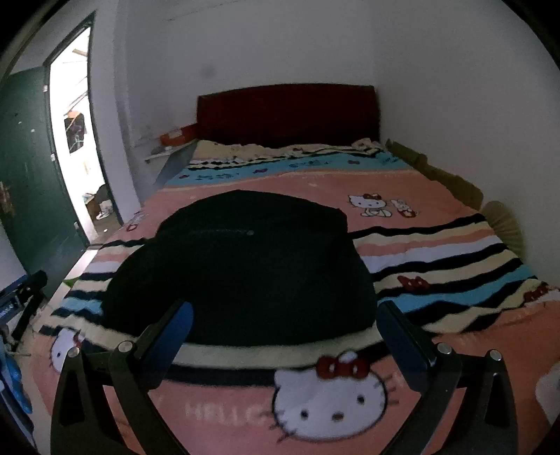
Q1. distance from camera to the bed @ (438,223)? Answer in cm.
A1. ~59cm

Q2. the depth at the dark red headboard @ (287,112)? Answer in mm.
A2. ~1461mm

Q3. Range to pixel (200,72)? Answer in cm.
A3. ~133cm

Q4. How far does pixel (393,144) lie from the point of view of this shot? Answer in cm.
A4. ~132cm

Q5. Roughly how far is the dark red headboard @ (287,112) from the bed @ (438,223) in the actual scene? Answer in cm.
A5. ~136cm

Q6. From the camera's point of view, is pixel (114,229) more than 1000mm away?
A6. yep

